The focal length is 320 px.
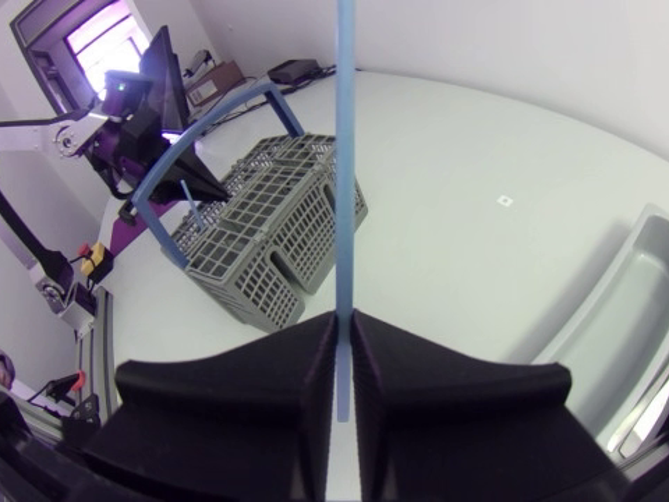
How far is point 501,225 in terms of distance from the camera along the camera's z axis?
33.5cm

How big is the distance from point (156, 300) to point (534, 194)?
1.978ft

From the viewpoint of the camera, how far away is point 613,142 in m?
0.332

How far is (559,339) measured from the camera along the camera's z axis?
7.43 inches

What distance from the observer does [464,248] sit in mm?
336

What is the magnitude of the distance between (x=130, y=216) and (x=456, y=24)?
0.662 metres

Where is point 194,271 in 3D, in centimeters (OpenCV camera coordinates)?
(-13.7, 2.1, 28.9)

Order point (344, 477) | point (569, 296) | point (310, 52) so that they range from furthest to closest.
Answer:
point (310, 52) > point (569, 296) > point (344, 477)

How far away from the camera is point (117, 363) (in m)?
0.420

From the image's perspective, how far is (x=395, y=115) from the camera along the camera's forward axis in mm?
596

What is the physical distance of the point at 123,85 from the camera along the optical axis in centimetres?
27.9

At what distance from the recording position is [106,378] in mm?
379

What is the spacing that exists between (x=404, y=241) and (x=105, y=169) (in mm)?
406

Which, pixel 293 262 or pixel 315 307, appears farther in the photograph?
pixel 315 307

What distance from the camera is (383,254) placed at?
0.375 meters

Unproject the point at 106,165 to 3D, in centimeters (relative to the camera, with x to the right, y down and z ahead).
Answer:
(-30.2, -10.8, 32.7)

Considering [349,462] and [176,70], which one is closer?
[349,462]

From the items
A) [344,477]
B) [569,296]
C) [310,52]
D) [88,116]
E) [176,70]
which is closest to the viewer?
[344,477]

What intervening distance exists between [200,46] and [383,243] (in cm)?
267.6

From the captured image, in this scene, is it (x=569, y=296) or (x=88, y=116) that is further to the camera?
(x=88, y=116)

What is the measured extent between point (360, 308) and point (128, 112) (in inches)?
14.00

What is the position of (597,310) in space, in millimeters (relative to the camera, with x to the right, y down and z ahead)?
(238, 58, 212)

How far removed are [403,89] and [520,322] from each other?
609 mm
